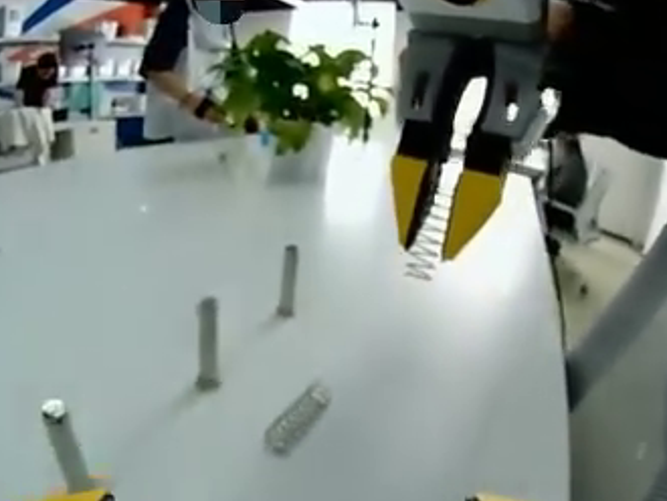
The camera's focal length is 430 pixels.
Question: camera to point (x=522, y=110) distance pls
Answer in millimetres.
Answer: 198

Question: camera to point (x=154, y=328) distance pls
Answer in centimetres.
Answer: 30.2

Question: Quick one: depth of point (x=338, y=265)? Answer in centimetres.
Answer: 47.1

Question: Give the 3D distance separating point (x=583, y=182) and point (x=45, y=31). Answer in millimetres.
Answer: 5539

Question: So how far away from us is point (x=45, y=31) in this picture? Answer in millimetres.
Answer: 3599

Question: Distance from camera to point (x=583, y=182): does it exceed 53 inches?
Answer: Yes

